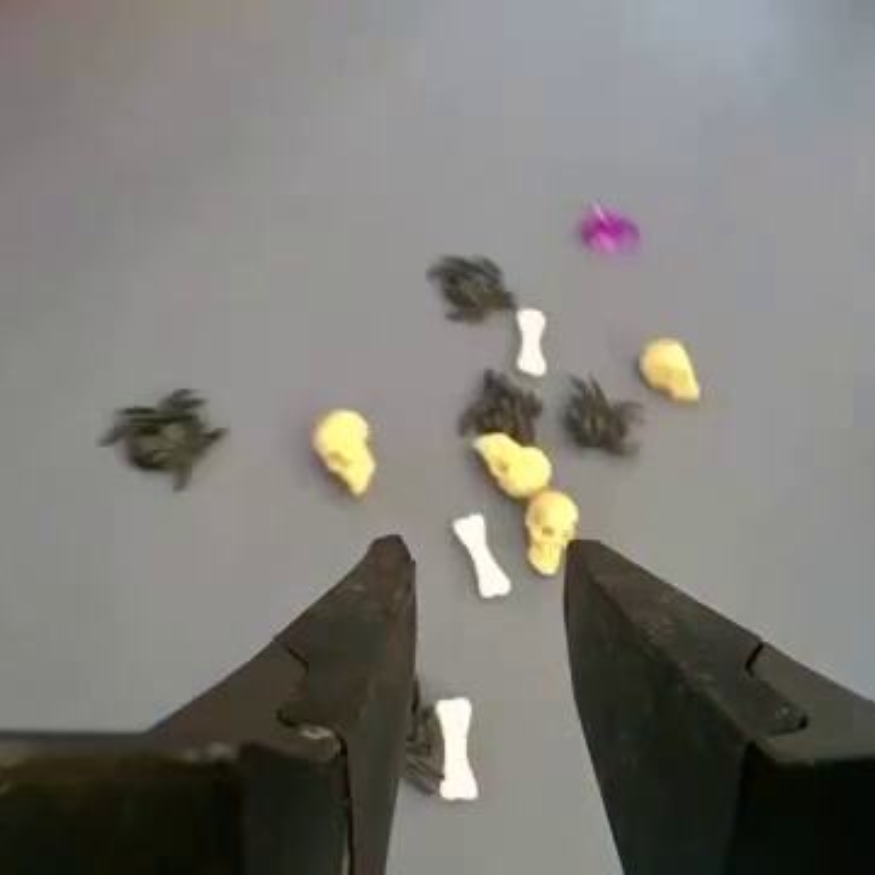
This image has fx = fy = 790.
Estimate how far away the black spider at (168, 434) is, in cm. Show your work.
Physical size ≈ 2.4 cm
Edges: (131, 406), (198, 458)
Size in pixels = √((198 - 131)² + (458 - 406)²) = 85 px
Distance from the camera = focal length × physical size / size in pixels = 790 × 2.4 / 85 = 22.3 cm
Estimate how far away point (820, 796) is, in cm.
4.8
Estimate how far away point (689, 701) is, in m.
0.065
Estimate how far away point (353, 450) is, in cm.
22.6
